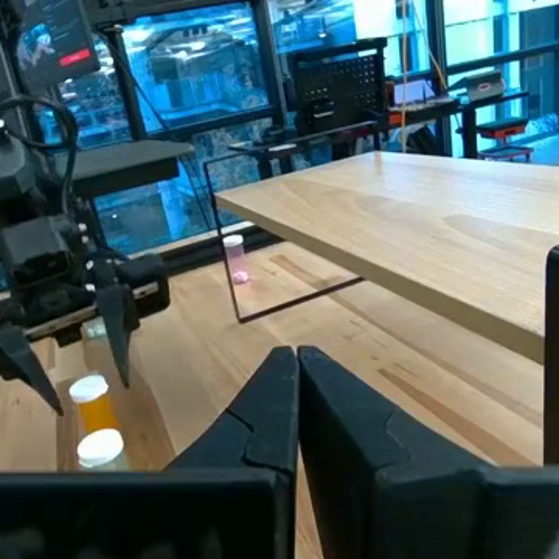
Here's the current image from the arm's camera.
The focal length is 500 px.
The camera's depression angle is 23 degrees.
